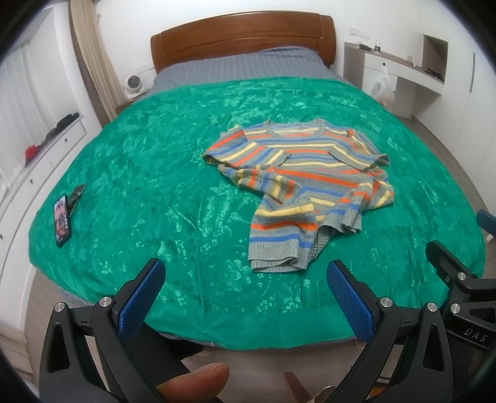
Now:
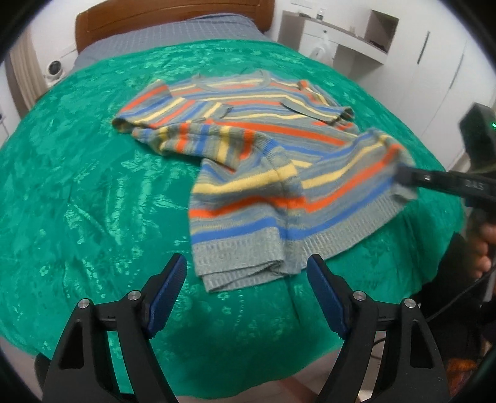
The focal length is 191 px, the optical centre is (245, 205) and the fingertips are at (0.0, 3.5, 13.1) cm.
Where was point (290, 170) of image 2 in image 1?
[309, 207]
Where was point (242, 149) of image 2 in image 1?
[287, 191]
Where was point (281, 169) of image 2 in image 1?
[303, 206]
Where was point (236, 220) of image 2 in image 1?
[277, 233]
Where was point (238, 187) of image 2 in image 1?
[279, 214]
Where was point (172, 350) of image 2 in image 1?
[219, 305]
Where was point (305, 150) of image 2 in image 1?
[335, 193]
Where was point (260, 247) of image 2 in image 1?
[286, 249]
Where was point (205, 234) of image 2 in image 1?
[258, 238]
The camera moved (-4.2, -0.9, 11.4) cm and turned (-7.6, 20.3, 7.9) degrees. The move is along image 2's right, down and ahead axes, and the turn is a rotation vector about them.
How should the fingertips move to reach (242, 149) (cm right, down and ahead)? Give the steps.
Match in image 1: (287, 191)
Lens distortion: small
With the camera's turn undone = (287, 191) rotated by (7.6, -20.3, -7.9) degrees = (215, 164)
Parallax in x = 215 - 242 = -27 px
Pixels from centre = 215 - 245 = -30 px
Depth = (focal length * move right - pixels from centre * move ahead) / parallax = (191 * (-4.2) - (-30) * 11.4) / (-27) = (-802.2 - (-342)) / (-27) = -460.2 / (-27) = 17.0 cm
Right of the camera = (x - centre x) * depth / focal length = (242 - 245) * 17.0 / 191 = -0.3 cm
Down from the camera = (y - centre y) * depth / focal length = (149 - 205) * 17.0 / 191 = -5.0 cm
From the fingertips = (right, down, depth) - fingertips = (-0.3, -5.0, 17.0) - (0.0, 3.5, 13.1) = (-0.3, -8.5, 3.9) cm
Between the fingers? no
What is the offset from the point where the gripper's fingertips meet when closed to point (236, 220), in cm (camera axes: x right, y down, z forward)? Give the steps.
Match in image 1: (277, 233)
Lens distortion: small
With the camera's turn undone = (277, 233) rotated by (7.6, -20.3, -7.9) degrees = (211, 207)
Parallax in x = 211 - 236 = -25 px
Pixels from centre = 211 - 245 = -34 px
Depth = (focal length * move right - pixels from centre * move ahead) / parallax = (191 * (-4.2) - (-34) * 11.4) / (-25) = (-802.2 - (-387.6)) / (-25) = -414.6 / (-25) = 16.6 cm
Right of the camera = (x - centre x) * depth / focal length = (236 - 245) * 16.6 / 191 = -0.8 cm
Down from the camera = (y - centre y) * depth / focal length = (220 - 205) * 16.6 / 191 = 1.3 cm
From the fingertips = (right, down, depth) - fingertips = (-0.8, 1.3, 16.6) - (0.0, 3.5, 13.1) = (-0.8, -2.2, 3.5) cm
Between the fingers? no
